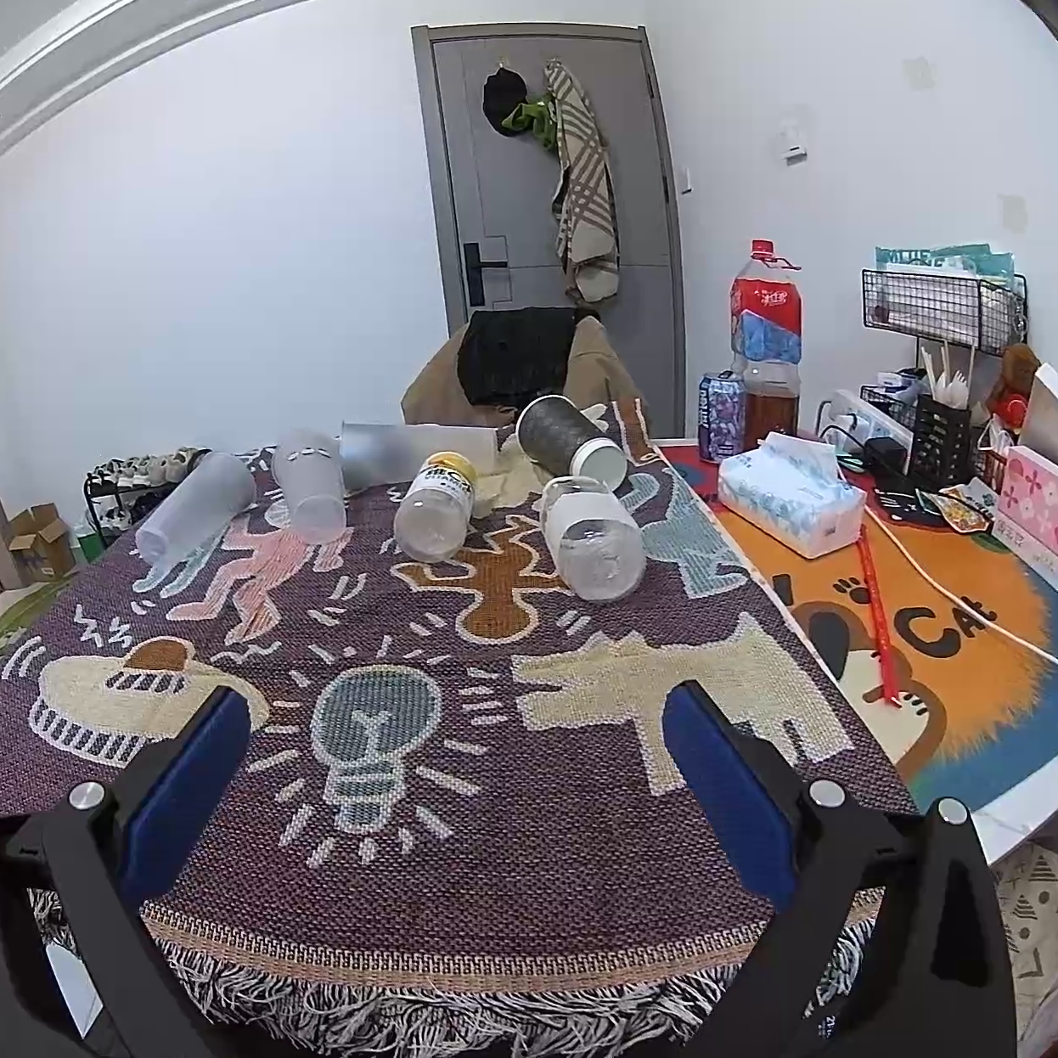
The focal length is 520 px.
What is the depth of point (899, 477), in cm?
50.7
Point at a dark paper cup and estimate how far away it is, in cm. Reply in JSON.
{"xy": [570, 439], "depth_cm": 55.0}
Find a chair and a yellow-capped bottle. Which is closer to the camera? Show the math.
Chair: at (523, 362), depth ≈ 112.2 cm
Yellow-capped bottle: at (436, 507), depth ≈ 44.5 cm
Compare the depths: 44.5 < 112.2
Closer to the camera: yellow-capped bottle
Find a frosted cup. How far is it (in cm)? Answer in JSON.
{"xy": [196, 507], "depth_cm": 54.2}
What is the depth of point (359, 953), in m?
0.168
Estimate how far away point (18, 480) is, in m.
2.121
